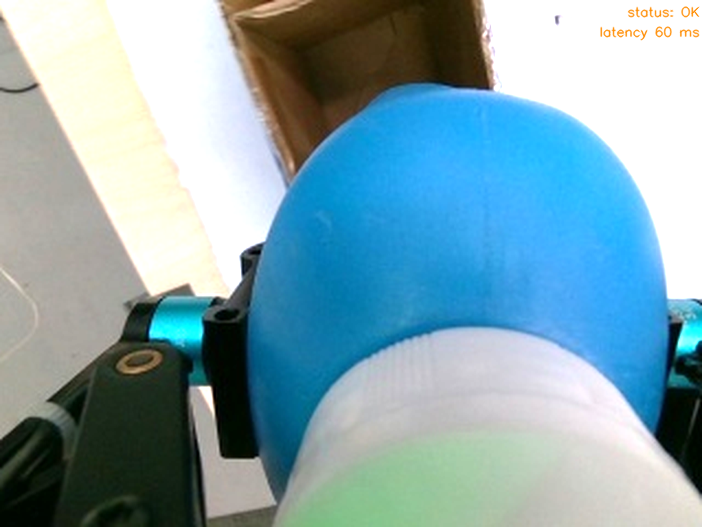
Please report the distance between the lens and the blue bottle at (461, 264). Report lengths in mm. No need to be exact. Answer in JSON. {"answer_mm": 75}
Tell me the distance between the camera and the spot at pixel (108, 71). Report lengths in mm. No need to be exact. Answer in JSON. {"answer_mm": 366}
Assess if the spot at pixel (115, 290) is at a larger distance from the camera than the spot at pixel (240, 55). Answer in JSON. {"answer": true}
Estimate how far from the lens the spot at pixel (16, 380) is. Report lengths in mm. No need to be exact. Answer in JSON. {"answer_mm": 1238}
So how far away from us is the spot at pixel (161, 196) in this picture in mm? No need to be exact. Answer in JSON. {"answer_mm": 395}
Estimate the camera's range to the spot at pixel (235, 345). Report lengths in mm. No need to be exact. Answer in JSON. {"answer_mm": 98}
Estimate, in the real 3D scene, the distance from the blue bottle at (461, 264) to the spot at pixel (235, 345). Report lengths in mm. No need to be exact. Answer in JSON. {"answer_mm": 50}
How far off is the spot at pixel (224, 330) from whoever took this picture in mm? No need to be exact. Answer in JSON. {"answer_mm": 97}
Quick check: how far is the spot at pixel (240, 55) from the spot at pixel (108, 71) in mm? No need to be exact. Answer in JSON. {"answer_mm": 227}
